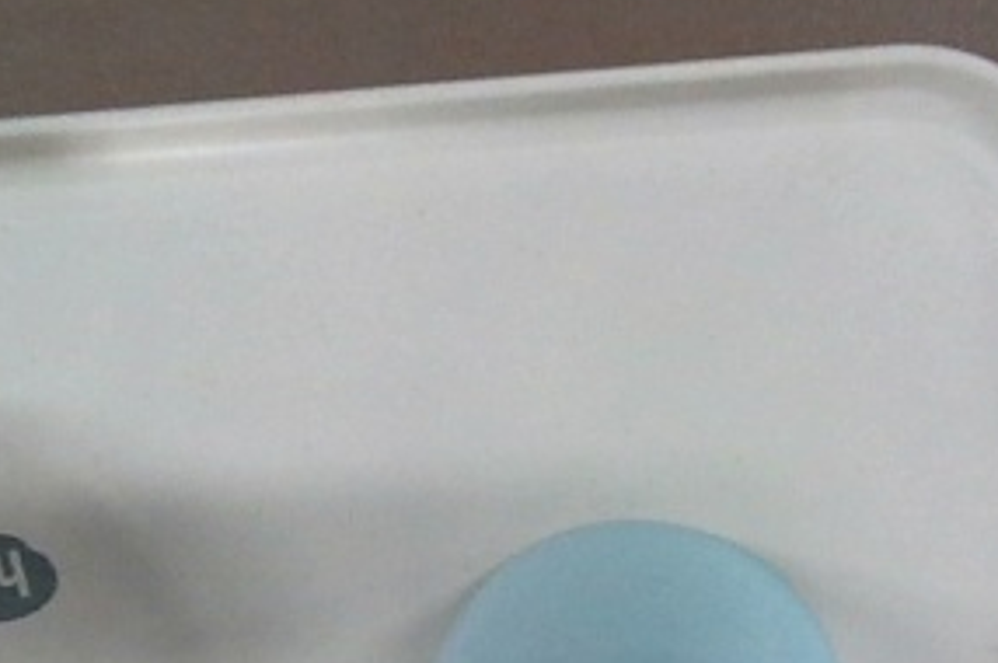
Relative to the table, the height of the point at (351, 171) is 0.0 cm.
